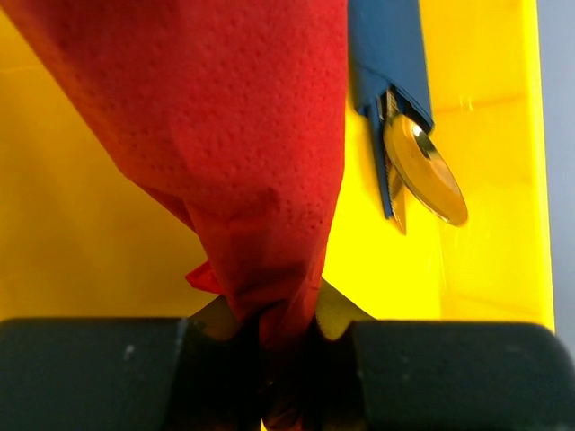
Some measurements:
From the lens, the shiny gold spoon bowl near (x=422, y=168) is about 17.3 centimeters away.
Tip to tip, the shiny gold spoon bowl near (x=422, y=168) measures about 6.2 centimeters.
